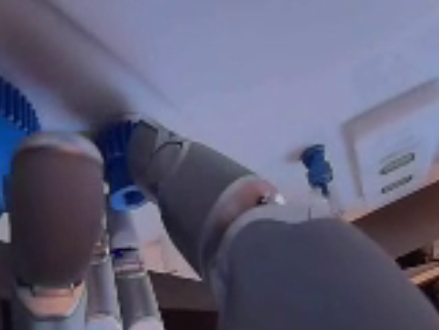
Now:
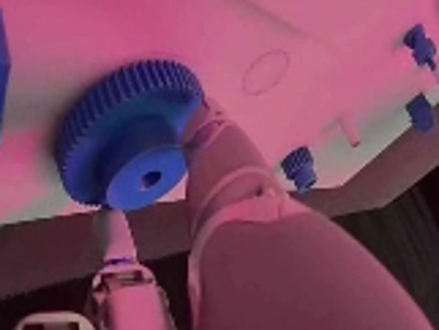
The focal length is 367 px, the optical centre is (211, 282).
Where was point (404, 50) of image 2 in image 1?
[299, 166]
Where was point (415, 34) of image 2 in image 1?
[314, 153]
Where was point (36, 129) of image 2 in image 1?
out of view
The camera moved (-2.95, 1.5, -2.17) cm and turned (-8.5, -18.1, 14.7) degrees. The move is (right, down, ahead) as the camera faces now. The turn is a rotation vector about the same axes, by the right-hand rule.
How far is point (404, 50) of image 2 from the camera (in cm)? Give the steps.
Match in image 1: (299, 166)
Lens distortion: too large to triangulate
Estimated depth: about 18.5 cm
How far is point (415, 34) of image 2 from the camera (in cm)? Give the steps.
Match in image 1: (314, 153)
Lens distortion: too large to triangulate
Estimated depth: about 16.7 cm
